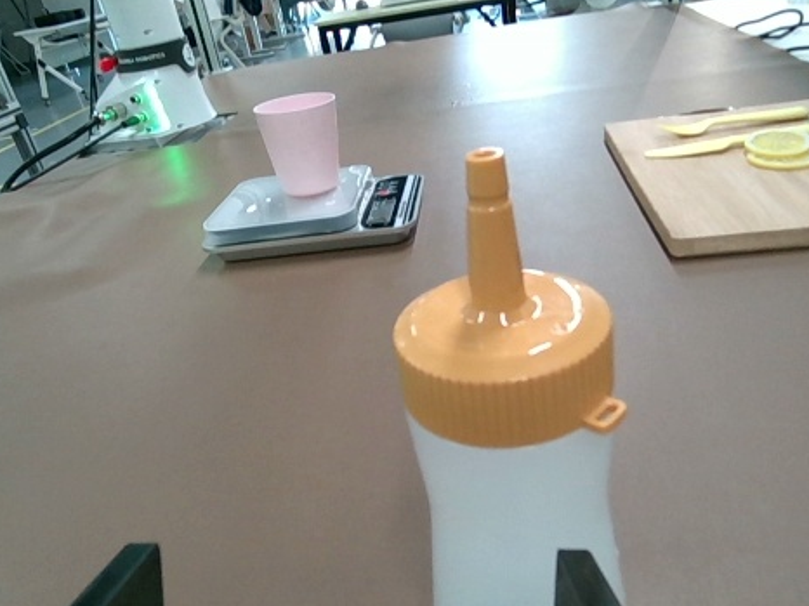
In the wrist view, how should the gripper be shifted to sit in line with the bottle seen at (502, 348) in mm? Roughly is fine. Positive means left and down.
-31, -54
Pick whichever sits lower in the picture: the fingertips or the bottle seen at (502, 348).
the fingertips
